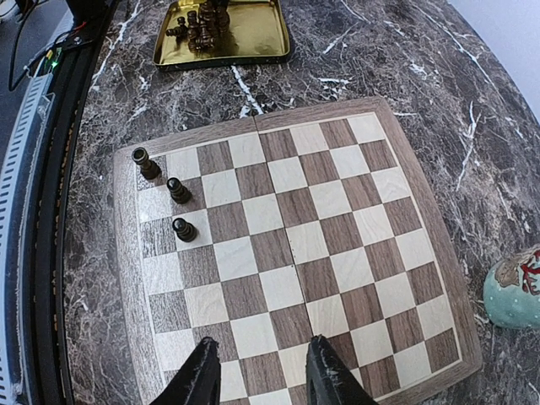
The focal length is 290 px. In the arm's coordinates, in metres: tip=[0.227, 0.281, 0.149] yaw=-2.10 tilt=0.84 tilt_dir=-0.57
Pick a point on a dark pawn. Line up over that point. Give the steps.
Dark pawn: pixel (186, 232)
Going straight down, the gripper lands at: (258, 333)
Error right in the image ~ -0.054 m
Error up in the image ~ 0.075 m
Image right, in the arm's axes = (cos(yaw), sin(yaw)) = (cos(-2.10), sin(-2.10)) = (-0.505, -0.863)
Image up, in the arm's axes = (-sin(yaw), cos(yaw)) = (0.863, -0.505)
Move = error right * image right + error up * image up = -0.054 * (-0.505, -0.863) + 0.075 * (0.863, -0.505) = (0.092, 0.009) m
New position = tip + move = (0.227, 0.281) + (0.092, 0.009) = (0.319, 0.290) m
Distance to move = sqrt(0.092**2 + 0.009**2) = 0.092 m
Lined up before the move (within 0.02 m)? 0.092 >= 0.02, so no
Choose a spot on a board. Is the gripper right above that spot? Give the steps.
Board: pixel (323, 240)
Going straight down, the gripper lands at: (258, 333)
Error right in the image ~ 0.052 m
Error up in the image ~ 0.072 m
Image right, in the arm's axes = (cos(yaw), sin(yaw)) = (cos(-2.10), sin(-2.10)) = (-0.505, -0.863)
Image up, in the arm's axes = (-sin(yaw), cos(yaw)) = (0.863, -0.505)
Move = error right * image right + error up * image up = 0.052 * (-0.505, -0.863) + 0.072 * (0.863, -0.505) = (0.036, -0.081) m
New position = tip + move = (0.227, 0.281) + (0.036, -0.081) = (0.263, 0.200) m
Distance to move = sqrt(0.036**2 + (-0.081)**2) = 0.089 m
Lined up (within 0.02 m)? 0.089 >= 0.02, so no
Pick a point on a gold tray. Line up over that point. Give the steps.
Gold tray: pixel (257, 37)
Going straight down, the gripper lands at: (258, 333)
Error right in the image ~ 0.000 m
Error up in the image ~ 0.359 m
Image right, in the arm's axes = (cos(yaw), sin(yaw)) = (cos(-2.10), sin(-2.10)) = (-0.505, -0.863)
Image up, in the arm's axes = (-sin(yaw), cos(yaw)) = (0.863, -0.505)
Move = error right * image right + error up * image up = 0.000 * (-0.505, -0.863) + 0.359 * (0.863, -0.505) = (0.310, -0.181) m
New position = tip + move = (0.227, 0.281) + (0.310, -0.181) = (0.537, 0.100) m
Distance to move = sqrt(0.310**2 + (-0.181)**2) = 0.359 m
Lined up before the move (within 0.02 m)? 0.359 >= 0.02, so no
